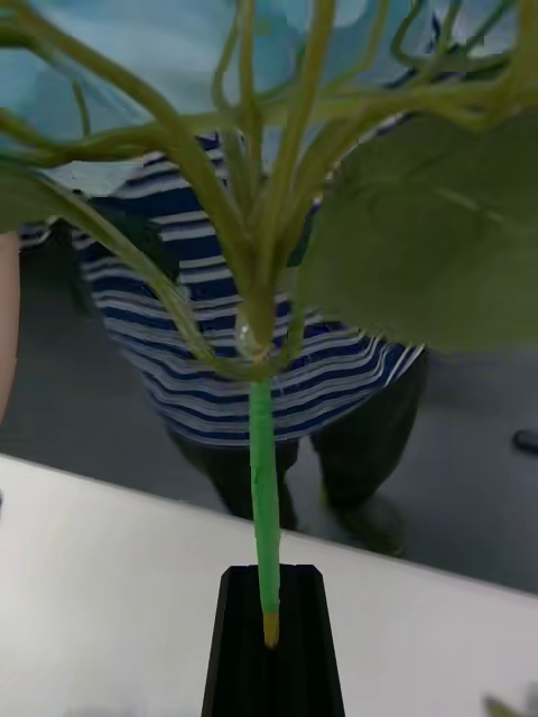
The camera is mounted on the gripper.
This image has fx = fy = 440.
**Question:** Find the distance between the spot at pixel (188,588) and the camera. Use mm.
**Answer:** 481

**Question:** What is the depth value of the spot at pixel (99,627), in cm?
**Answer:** 46.5

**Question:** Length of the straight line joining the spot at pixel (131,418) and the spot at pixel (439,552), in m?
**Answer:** 1.088

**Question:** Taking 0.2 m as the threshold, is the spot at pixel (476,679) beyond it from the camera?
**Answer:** Yep.

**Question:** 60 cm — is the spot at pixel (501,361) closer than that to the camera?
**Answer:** Nope.

